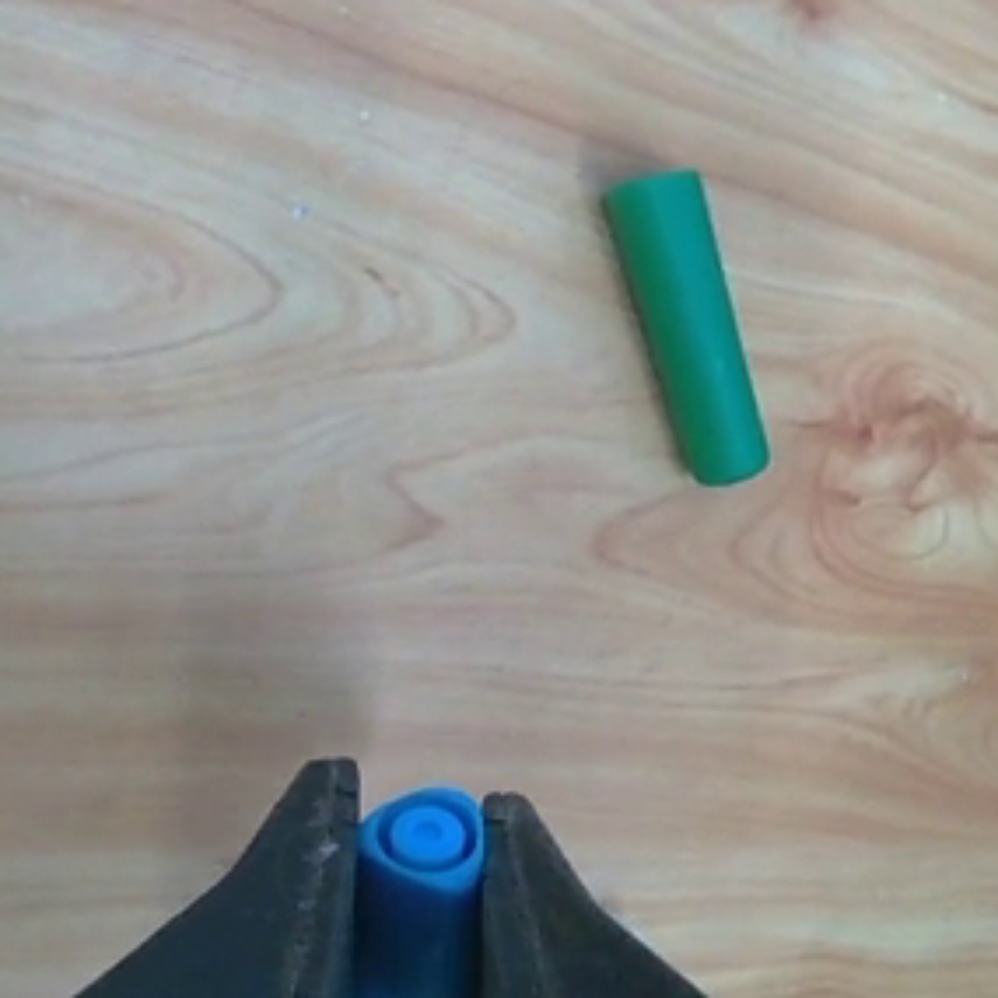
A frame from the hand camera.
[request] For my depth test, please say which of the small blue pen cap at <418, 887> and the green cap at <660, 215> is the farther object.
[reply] Between the small blue pen cap at <418, 887> and the green cap at <660, 215>, the greater distance from the camera belongs to the green cap.
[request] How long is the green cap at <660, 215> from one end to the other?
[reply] The estimate for the length of the green cap at <660, 215> is 4.1 centimeters.
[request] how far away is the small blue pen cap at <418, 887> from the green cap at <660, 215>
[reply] Between the green cap at <660, 215> and the small blue pen cap at <418, 887>, the distance is 9.2 centimeters.
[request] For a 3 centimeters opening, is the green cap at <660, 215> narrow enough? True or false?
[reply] True
